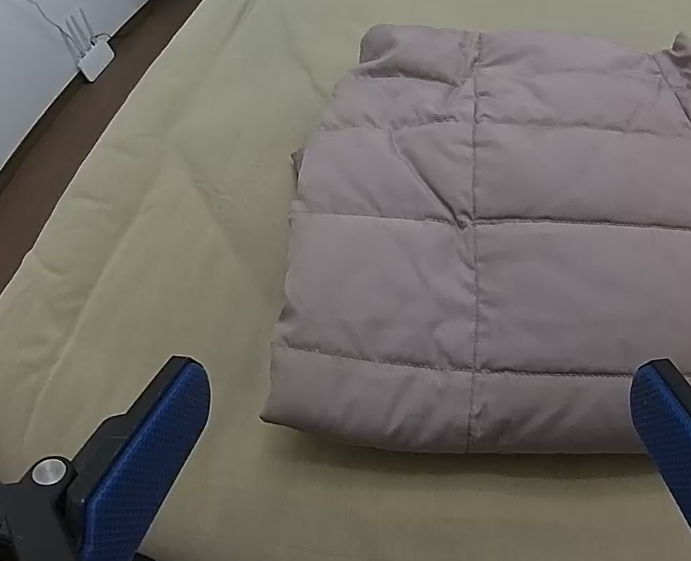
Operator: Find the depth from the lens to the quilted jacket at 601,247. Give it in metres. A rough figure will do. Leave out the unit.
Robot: 0.25
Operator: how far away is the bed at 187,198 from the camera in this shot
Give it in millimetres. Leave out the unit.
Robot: 413
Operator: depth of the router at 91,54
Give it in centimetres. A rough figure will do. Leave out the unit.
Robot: 166
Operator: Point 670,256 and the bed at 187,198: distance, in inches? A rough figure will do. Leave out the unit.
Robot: 14
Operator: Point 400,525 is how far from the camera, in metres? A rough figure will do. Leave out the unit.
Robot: 0.26
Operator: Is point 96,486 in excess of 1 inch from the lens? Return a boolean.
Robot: true
